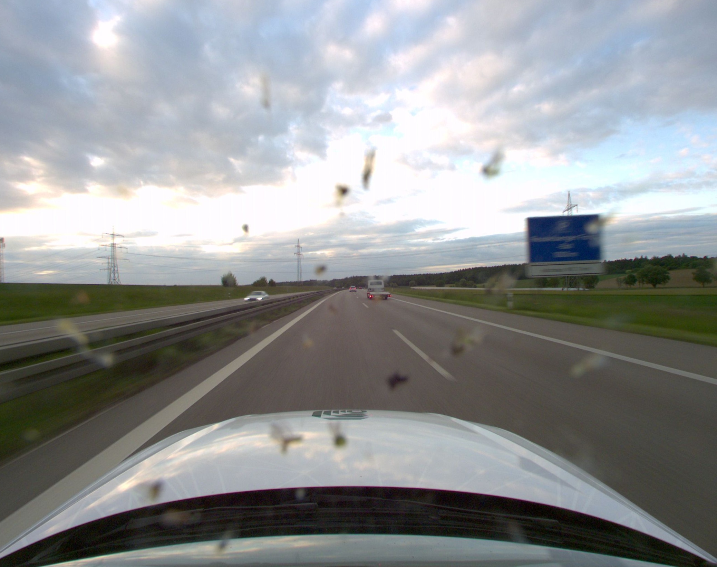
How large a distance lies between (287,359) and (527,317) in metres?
12.6

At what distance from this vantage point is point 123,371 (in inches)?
224

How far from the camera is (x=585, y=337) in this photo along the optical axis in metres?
9.77

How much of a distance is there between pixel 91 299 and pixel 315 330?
99.8ft

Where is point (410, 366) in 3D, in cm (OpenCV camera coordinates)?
(95, 156, 641)

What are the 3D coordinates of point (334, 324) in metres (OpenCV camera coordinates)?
(-1.02, 1.63, 13.30)

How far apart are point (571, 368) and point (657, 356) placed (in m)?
2.52

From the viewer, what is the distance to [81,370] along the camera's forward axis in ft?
13.8

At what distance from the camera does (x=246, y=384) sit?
5.20 m

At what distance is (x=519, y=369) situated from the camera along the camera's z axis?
20.2 ft

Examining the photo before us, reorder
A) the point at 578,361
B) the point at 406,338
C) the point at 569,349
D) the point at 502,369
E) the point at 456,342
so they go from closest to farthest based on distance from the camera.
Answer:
the point at 502,369 < the point at 578,361 < the point at 569,349 < the point at 456,342 < the point at 406,338

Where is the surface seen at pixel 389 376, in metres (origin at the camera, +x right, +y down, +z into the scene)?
(0.50, 1.54, 5.65)

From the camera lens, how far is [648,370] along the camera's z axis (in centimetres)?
611

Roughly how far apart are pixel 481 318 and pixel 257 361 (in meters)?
11.1

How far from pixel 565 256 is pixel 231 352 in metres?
18.2

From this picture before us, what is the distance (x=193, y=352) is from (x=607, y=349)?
9.49m

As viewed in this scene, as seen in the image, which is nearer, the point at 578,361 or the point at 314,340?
the point at 578,361

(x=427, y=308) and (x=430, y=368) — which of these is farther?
(x=427, y=308)

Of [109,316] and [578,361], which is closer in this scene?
[578,361]

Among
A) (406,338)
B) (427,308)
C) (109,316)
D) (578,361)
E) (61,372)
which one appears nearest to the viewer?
(61,372)

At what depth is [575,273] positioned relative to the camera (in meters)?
18.8

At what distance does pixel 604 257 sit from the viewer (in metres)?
18.9

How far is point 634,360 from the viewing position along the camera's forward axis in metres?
6.95
